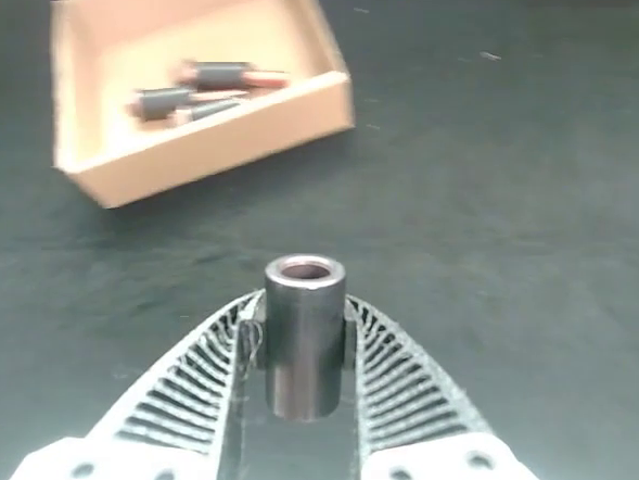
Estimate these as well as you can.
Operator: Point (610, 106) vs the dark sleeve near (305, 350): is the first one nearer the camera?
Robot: no
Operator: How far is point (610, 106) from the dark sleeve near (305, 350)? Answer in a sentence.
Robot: The real-world distance between point (610, 106) and the dark sleeve near (305, 350) is approximately 252 millimetres.
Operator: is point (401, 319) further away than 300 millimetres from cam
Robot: no
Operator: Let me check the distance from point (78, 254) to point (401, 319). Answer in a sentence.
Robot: The straight-line distance between point (78, 254) and point (401, 319) is 185 millimetres.
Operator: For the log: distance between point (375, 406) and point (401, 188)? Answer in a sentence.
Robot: Point (375, 406) and point (401, 188) sit about 194 millimetres from each other.
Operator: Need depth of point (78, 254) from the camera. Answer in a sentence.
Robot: From the lens, point (78, 254) is about 283 millimetres away.
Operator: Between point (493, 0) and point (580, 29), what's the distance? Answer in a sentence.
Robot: The direct distance between point (493, 0) and point (580, 29) works out to 60 millimetres.
